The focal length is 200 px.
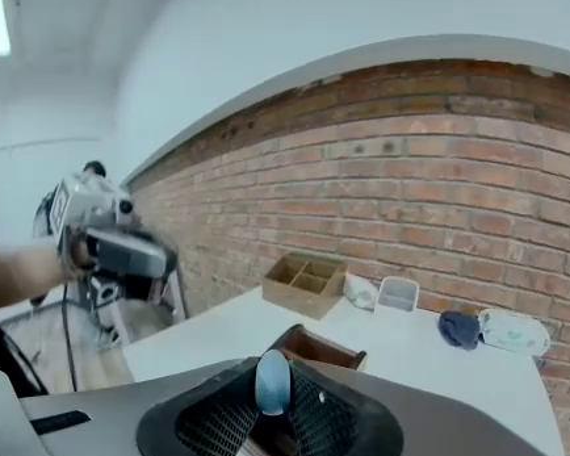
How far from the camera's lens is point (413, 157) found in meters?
0.48

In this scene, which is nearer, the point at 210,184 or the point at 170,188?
the point at 210,184

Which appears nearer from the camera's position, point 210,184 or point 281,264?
point 281,264

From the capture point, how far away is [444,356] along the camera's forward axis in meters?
0.29

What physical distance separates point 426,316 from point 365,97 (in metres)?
0.62

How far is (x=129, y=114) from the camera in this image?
159.1 centimetres

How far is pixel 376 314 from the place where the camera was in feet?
1.38

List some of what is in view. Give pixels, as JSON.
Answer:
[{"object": "utility knife", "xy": [271, 384]}]

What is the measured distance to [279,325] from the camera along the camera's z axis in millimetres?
430

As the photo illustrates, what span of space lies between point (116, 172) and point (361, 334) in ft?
10.45

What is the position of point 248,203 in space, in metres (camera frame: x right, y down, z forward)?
(-0.155, -0.111, 0.858)

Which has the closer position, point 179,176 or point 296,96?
point 296,96

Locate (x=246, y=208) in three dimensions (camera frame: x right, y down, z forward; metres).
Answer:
(-0.169, -0.089, 0.871)

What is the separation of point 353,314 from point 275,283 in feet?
0.73

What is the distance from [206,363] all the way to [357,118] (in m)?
0.72

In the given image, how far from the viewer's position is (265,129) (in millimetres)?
756

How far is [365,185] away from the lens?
563 millimetres

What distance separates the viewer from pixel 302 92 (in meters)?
0.64
